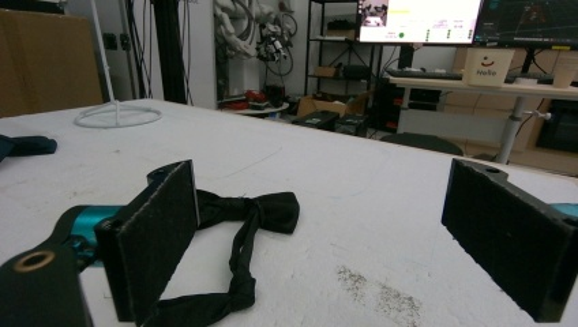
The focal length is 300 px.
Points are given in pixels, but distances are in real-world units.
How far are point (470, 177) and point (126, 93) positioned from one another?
2381 mm

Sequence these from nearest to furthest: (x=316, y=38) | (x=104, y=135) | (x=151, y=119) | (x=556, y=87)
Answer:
1. (x=104, y=135)
2. (x=151, y=119)
3. (x=556, y=87)
4. (x=316, y=38)

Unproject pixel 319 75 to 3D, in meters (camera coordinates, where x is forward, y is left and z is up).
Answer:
(3.047, -0.319, 0.910)

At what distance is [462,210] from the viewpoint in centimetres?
9.3

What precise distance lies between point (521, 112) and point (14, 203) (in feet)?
6.37

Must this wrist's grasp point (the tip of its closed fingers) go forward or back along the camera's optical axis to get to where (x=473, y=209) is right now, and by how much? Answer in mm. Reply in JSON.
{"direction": "back", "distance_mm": 24}

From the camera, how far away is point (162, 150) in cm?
38.4

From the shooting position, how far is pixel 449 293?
0.18 metres

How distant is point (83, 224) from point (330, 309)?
13.5 centimetres

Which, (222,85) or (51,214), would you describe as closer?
(51,214)

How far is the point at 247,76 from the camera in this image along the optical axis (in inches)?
120.29

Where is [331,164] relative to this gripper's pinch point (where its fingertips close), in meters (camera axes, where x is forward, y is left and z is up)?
(0.247, -0.043, 0.008)

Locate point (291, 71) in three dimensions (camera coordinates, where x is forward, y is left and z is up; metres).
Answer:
(3.367, -0.027, 1.052)

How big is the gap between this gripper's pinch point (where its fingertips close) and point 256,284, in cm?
9.7

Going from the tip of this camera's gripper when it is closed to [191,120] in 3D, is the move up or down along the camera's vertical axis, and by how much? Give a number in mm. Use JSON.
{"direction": "up", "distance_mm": 86}

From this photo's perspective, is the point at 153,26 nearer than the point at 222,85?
Yes

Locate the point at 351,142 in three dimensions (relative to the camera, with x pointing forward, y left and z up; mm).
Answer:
(440, -92, 32)

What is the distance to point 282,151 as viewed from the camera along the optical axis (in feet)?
1.29

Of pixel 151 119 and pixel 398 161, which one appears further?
pixel 151 119

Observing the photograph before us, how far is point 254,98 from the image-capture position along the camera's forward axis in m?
3.00

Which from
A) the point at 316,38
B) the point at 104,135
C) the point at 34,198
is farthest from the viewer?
the point at 316,38

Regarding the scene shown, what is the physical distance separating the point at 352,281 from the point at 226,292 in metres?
0.08

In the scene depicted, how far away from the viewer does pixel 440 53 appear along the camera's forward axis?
2482mm

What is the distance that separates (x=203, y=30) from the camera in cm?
235.4

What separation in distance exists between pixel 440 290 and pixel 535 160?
248.3cm

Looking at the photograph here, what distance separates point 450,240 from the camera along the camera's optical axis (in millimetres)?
223

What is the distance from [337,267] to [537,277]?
0.14m
